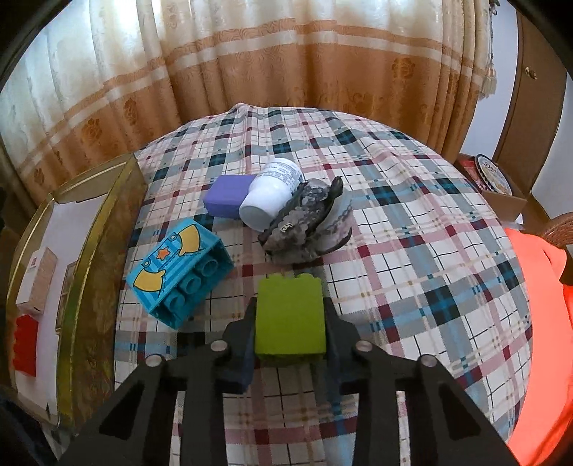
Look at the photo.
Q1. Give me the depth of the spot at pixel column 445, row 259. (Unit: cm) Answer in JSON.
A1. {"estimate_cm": 13.1}

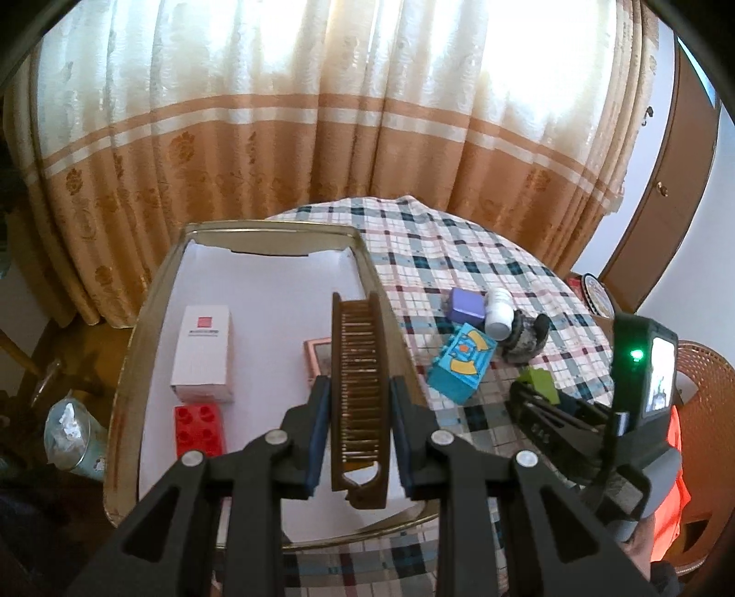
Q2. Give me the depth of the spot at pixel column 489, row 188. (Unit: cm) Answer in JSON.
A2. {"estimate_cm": 66.0}

